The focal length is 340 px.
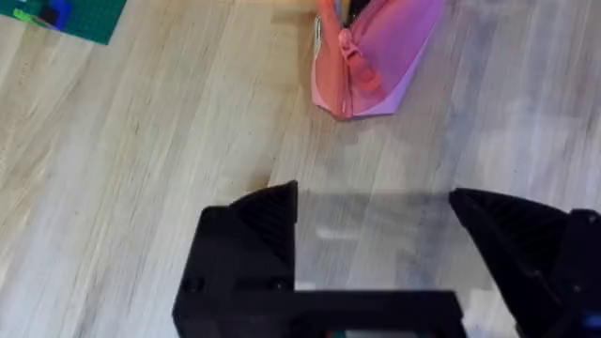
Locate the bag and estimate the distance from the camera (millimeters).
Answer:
[370, 56], 244 millimeters

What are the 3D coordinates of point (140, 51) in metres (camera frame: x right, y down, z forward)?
(-0.164, -0.127, 0.357)

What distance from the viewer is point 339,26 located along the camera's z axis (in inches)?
9.23

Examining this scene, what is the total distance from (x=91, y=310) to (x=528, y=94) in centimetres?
44.0

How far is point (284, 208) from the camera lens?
17.4 cm

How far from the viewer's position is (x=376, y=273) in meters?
0.290

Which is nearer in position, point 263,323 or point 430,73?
point 263,323

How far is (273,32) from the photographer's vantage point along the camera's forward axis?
1.112 ft

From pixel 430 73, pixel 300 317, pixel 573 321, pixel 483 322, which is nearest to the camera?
pixel 300 317

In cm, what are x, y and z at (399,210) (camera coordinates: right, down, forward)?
(8.8, 3.3, 29.6)

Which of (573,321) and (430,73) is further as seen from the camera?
(430,73)

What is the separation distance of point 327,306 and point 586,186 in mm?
289

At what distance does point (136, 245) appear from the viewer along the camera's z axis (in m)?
0.323

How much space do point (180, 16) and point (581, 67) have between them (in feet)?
1.242

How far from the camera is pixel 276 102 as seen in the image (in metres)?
0.327

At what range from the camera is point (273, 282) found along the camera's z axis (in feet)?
0.418

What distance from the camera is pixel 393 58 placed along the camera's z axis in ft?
0.853

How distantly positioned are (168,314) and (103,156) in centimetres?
16.7
